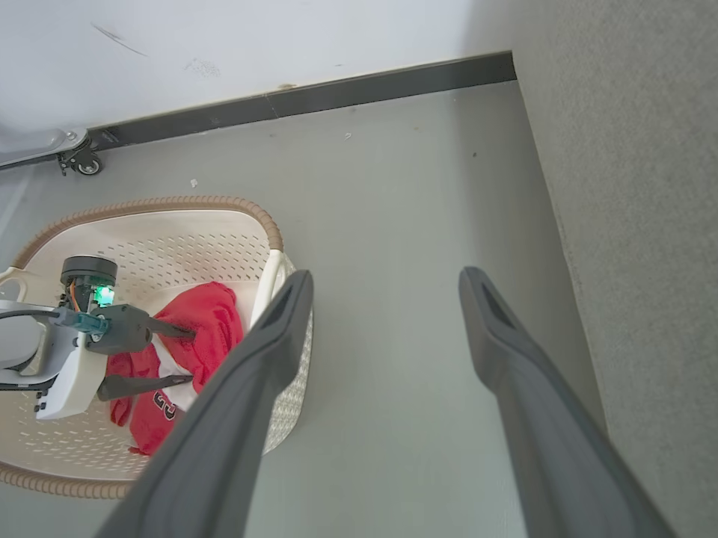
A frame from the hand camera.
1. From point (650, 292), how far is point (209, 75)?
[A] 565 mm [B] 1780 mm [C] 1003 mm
[A] 565 mm
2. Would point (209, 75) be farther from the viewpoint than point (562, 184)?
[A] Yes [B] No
[A] Yes
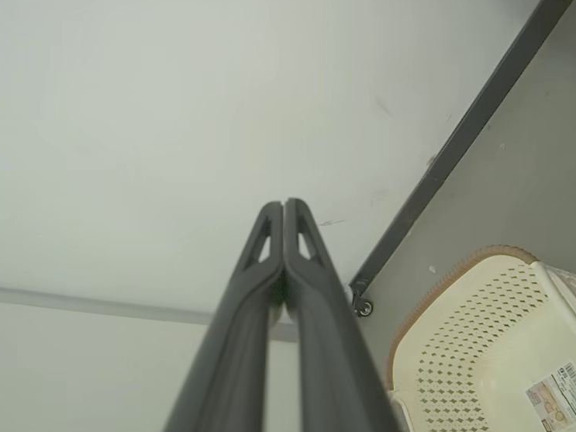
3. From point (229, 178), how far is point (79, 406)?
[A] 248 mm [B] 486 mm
[B] 486 mm
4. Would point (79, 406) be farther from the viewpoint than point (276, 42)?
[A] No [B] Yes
[B] Yes
